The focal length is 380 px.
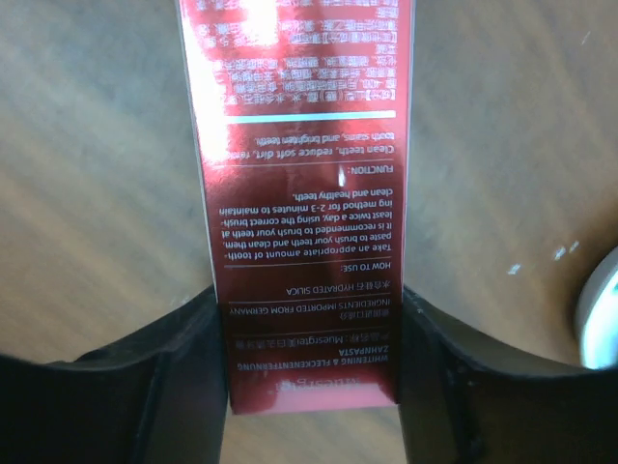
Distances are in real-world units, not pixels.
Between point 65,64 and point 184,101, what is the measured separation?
4.0 centimetres

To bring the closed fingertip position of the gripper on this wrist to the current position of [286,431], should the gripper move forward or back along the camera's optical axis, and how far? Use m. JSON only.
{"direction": "forward", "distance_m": 0.030}

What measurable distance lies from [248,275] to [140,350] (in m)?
0.035

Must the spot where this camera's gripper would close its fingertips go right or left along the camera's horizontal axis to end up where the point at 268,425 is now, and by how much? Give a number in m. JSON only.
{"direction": "left", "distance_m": 0.021}

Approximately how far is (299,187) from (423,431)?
6.6 centimetres

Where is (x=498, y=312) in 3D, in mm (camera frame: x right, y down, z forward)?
(80, 33, 165)

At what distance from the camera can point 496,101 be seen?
13.6 cm

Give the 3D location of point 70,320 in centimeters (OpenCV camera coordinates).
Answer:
(-10.1, 3.4, 15.4)

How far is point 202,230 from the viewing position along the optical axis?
0.145m

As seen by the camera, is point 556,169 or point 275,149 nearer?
point 275,149

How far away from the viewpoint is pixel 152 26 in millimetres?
122

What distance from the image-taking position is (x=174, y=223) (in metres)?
0.143

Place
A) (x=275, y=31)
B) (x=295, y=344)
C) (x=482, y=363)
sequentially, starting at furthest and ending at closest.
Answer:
(x=295, y=344) > (x=275, y=31) > (x=482, y=363)

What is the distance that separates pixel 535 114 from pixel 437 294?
7.8cm

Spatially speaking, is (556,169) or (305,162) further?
(556,169)

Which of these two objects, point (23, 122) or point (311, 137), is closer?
point (311, 137)

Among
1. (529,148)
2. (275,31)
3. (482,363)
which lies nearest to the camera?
(482,363)

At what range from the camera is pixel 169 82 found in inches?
5.02

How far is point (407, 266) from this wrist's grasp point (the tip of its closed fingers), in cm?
3.9

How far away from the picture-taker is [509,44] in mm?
130

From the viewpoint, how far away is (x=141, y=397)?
6.4 centimetres

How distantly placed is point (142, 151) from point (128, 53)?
0.104 ft

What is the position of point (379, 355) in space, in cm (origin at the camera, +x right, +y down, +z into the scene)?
(1.9, 3.5, 11.5)

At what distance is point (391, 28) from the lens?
3.53 inches

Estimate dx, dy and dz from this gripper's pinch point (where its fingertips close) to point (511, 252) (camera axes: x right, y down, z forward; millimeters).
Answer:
(82, -12, 7)

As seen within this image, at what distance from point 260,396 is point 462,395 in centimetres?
7.0

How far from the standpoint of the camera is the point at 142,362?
6.7 centimetres
